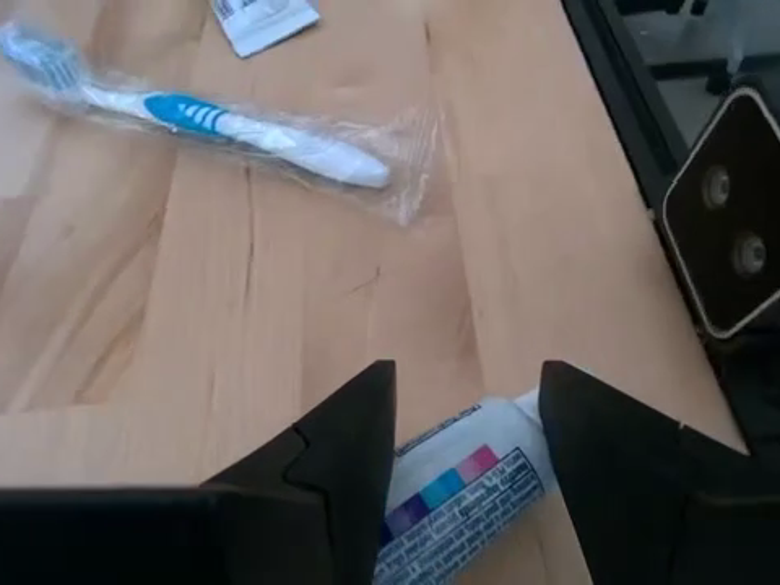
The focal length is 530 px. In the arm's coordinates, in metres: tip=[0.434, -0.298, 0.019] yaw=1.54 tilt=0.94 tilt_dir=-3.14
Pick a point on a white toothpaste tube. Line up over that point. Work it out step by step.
White toothpaste tube: pixel (459, 486)
Where the gripper would land: (470, 408)
Gap right in the image: about -0.003 m
Gap up in the image: about -0.018 m
Image right, in the arm's axes = (cos(yaw), sin(yaw)) = (cos(1.54), sin(1.54)) = (0.031, 1.000)
Image up, in the arm's axes = (-sin(yaw), cos(yaw)) = (-1.000, 0.031)
Move = gap right * image right + gap up * image up = -0.003 * (0.031, 1.000) + (-0.018) * (-1.000, 0.031) = (0.018, -0.004) m
New position = tip + move = (0.434, -0.298) + (0.018, -0.004) = (0.452, -0.302) m
Length of the move = sqrt(0.018^2 + (-0.004)^2) = 0.018 m
Already lined up (within 0.02 m)? 0.018 < 0.02, so yes
